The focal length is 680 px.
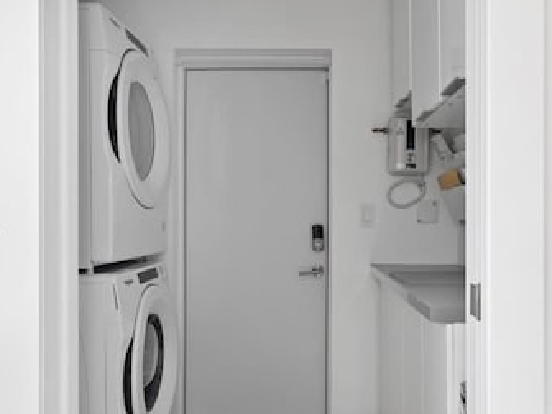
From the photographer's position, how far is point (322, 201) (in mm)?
3633

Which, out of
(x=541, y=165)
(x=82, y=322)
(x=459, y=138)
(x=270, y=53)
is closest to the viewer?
(x=541, y=165)

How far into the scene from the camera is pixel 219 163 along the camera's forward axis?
365 centimetres

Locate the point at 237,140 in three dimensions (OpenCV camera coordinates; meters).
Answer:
(-0.20, -0.36, 3.65)

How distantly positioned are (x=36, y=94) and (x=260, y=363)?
2.70m

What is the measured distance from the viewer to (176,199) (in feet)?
11.9

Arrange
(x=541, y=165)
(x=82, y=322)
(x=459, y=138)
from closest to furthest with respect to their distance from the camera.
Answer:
(x=541, y=165) < (x=82, y=322) < (x=459, y=138)

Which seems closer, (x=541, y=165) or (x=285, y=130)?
(x=541, y=165)

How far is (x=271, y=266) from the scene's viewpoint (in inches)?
143

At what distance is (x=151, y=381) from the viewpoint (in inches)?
110

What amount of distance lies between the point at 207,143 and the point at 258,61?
510mm

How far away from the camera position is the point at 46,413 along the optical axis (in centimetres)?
115

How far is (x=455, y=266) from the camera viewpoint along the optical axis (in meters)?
3.31

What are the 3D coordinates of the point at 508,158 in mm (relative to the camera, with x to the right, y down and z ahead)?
(387, -81, 1108)

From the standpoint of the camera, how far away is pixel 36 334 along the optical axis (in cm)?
113

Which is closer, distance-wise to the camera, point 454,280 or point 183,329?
point 454,280

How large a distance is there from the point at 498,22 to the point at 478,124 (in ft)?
0.56

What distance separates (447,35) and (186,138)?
76.7 inches

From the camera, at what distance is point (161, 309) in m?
2.80

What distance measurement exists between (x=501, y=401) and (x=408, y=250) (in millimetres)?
2297

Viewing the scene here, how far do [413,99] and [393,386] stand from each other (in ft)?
3.80

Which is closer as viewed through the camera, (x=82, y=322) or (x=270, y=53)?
(x=82, y=322)

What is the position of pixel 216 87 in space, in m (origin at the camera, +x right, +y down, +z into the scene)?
(-0.32, -0.63, 3.66)
